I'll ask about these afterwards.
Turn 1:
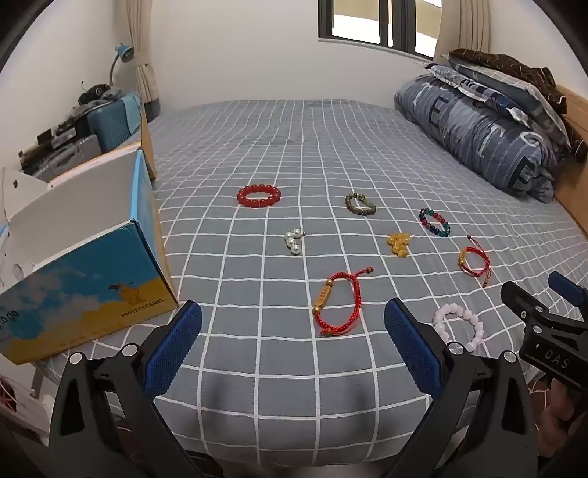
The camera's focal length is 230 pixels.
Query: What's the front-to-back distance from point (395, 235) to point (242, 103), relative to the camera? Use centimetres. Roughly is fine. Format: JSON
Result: {"result_cm": 72}
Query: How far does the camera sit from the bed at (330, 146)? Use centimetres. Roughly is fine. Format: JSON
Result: {"result_cm": 65}
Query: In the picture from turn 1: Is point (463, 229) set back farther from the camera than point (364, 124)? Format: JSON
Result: {"result": false}
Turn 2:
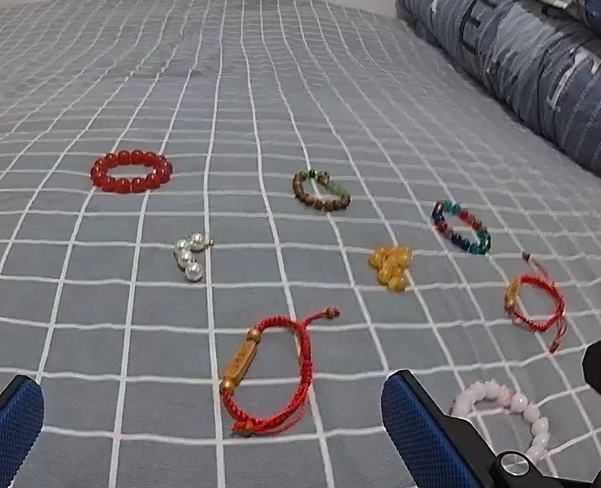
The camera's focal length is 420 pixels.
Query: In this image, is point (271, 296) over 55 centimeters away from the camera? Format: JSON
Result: {"result": false}
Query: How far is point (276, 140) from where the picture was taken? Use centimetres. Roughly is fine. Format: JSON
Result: {"result_cm": 47}
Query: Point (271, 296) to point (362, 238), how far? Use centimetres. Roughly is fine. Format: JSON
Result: {"result_cm": 10}
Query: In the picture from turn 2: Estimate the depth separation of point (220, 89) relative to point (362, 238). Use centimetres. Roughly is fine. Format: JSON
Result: {"result_cm": 27}
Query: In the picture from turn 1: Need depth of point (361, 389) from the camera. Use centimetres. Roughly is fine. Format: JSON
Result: {"result_cm": 15}
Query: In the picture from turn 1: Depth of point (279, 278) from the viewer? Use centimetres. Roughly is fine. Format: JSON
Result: {"result_cm": 25}
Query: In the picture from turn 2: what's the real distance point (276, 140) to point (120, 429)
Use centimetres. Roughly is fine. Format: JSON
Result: {"result_cm": 36}
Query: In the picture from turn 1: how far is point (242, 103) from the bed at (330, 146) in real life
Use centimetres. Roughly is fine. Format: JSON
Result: {"result_cm": 70}
